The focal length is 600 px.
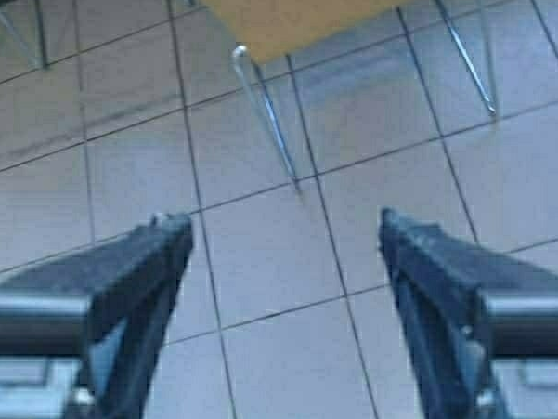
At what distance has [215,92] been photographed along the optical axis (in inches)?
58.00

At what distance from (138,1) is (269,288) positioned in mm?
862

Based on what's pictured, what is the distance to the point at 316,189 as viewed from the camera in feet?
4.43

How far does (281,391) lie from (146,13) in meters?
1.02

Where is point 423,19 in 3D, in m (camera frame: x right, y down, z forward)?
(0.338, -0.446, 1.378)

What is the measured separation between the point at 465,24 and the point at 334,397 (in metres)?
0.88

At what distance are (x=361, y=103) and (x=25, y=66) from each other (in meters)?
0.93

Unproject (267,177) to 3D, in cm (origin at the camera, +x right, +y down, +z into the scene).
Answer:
(-2.5, -7.3, 138.4)

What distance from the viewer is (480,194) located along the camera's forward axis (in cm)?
125.9

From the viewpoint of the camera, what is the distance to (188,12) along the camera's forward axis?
155.3cm

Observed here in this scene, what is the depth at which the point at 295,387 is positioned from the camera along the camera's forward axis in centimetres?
125.0

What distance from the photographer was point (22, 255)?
58.81 inches

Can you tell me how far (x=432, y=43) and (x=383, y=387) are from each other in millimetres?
774

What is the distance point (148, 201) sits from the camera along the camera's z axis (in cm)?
144.5

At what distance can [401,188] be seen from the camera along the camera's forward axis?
51.29 inches

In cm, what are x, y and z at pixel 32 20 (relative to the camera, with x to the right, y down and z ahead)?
(-68.4, -52.6, 168.4)

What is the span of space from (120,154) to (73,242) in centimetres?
24.0

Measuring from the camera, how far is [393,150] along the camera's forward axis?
1.33m
